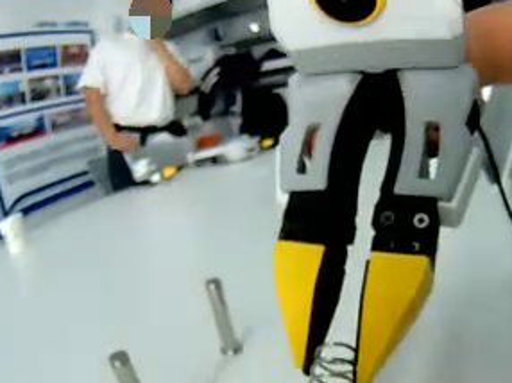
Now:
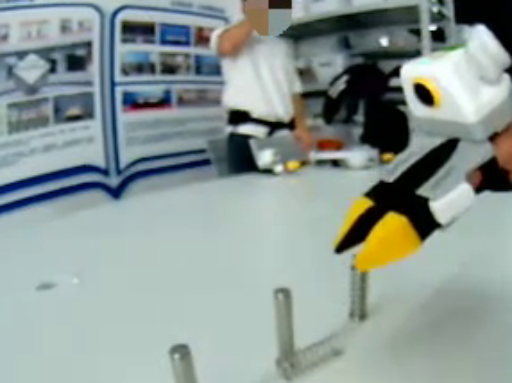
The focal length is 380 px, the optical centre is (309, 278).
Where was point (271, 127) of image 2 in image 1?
[146, 135]
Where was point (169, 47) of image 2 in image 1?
[36, 72]
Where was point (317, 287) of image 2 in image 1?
[187, 318]
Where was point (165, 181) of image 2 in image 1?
[48, 215]
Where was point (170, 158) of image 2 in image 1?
[53, 187]
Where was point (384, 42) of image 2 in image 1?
[254, 27]
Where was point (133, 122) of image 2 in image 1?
[10, 158]
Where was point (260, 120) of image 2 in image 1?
[139, 128]
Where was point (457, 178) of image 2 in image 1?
moved
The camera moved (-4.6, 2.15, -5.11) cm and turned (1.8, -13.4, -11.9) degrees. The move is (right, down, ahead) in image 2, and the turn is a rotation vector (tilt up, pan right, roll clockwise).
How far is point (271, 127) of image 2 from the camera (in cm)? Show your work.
In image 1: (146, 135)
Lens distortion: too large to triangulate
Depth by eye ≈ 155.7 cm
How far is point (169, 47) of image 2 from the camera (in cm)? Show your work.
In image 1: (36, 72)
Lens distortion: too large to triangulate
Depth by eye ≈ 204.4 cm
